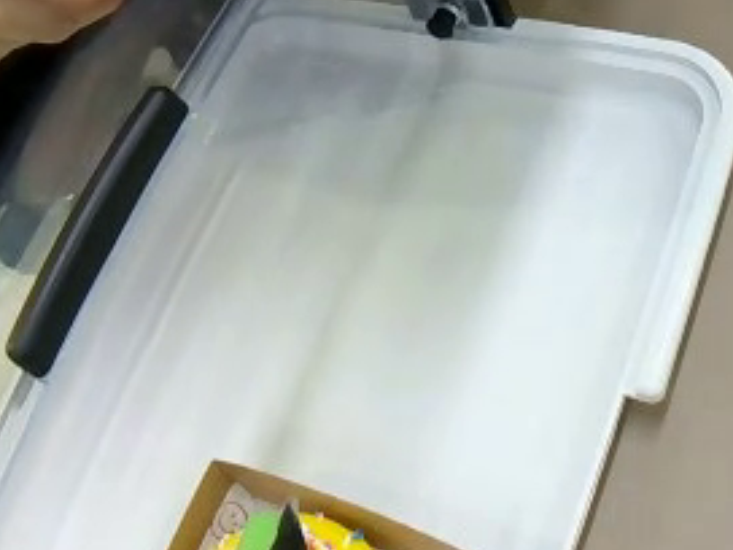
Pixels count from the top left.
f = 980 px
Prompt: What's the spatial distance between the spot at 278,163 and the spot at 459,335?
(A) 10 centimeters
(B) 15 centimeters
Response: B

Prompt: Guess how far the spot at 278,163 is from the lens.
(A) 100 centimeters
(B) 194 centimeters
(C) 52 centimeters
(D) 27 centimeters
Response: C

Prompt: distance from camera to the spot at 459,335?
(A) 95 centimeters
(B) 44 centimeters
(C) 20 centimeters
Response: B

